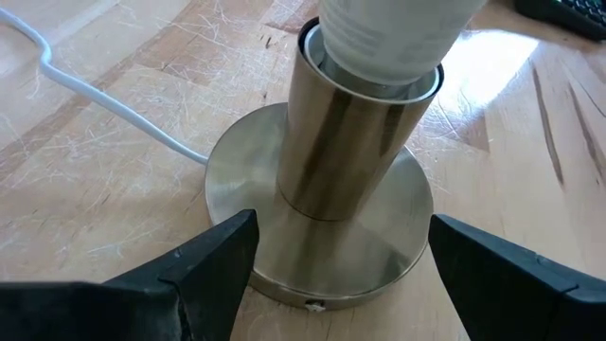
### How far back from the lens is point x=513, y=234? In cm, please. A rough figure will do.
About 15 centimeters

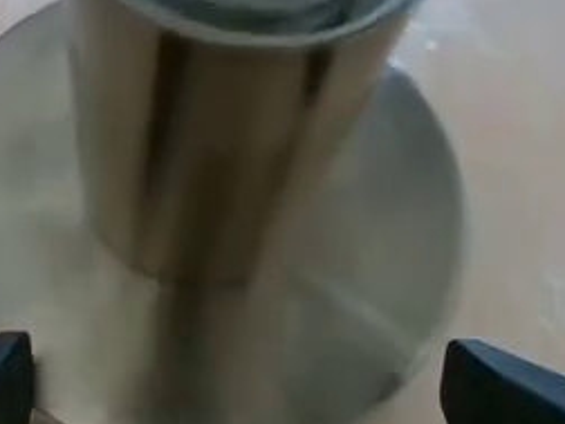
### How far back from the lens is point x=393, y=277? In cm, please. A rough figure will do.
About 13 centimeters

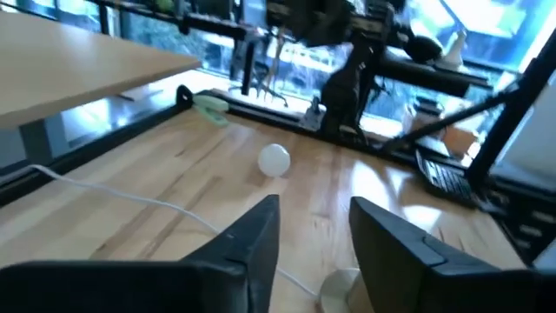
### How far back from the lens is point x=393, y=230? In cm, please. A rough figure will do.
About 7 centimeters

